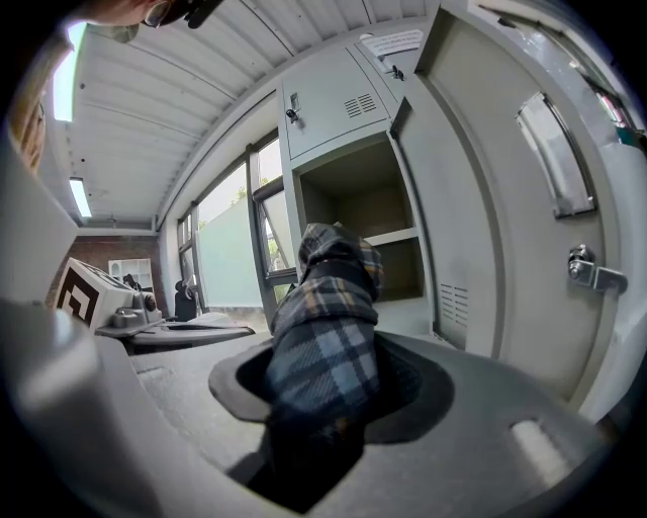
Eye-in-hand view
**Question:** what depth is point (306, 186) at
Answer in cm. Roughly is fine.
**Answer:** 46 cm

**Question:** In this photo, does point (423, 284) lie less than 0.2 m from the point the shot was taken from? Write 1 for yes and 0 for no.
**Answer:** 0

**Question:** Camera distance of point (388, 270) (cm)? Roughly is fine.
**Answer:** 66 cm

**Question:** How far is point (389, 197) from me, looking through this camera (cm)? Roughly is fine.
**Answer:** 63 cm

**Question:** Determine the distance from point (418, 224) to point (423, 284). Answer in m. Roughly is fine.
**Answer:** 0.27 m

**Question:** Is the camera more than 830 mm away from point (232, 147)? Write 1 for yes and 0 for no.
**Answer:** 1

